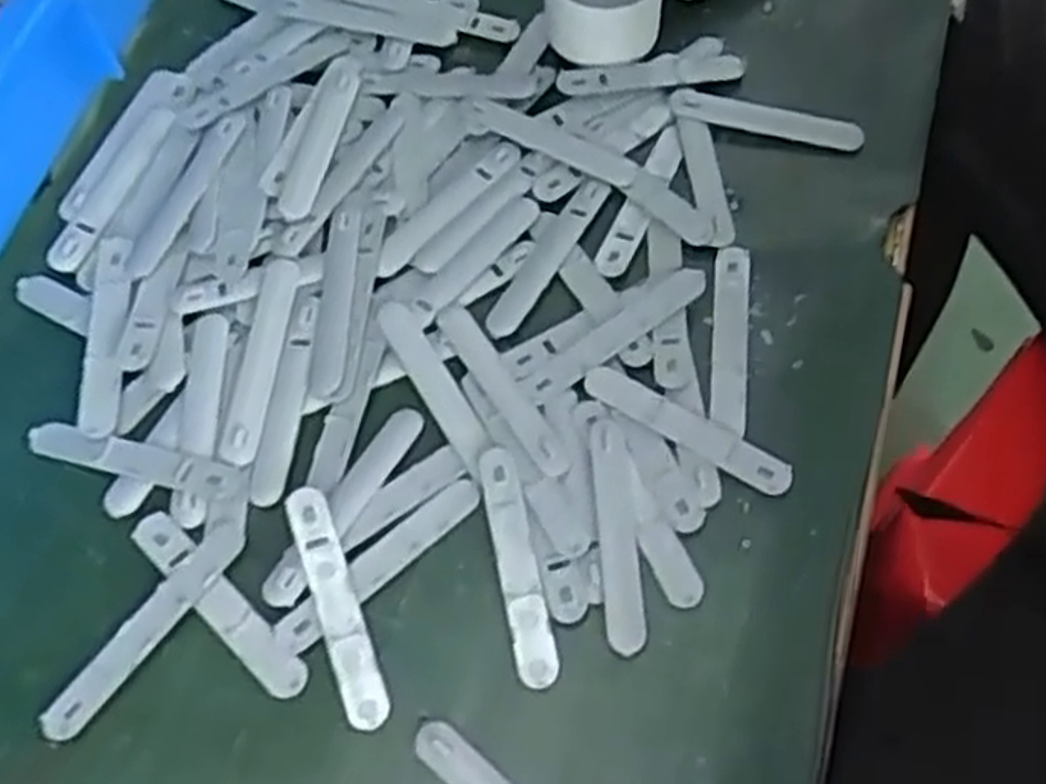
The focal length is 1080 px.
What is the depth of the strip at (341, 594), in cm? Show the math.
Edges: (301, 488), (374, 731)
True size ≈ 9.8 cm
Size in pixels = √((374 − 301)² + (731 − 488)²) = 254 px
Depth = focal length × true size ÷ size in pixels = 1080 × 9.8 ÷ 254 = 41.7 cm
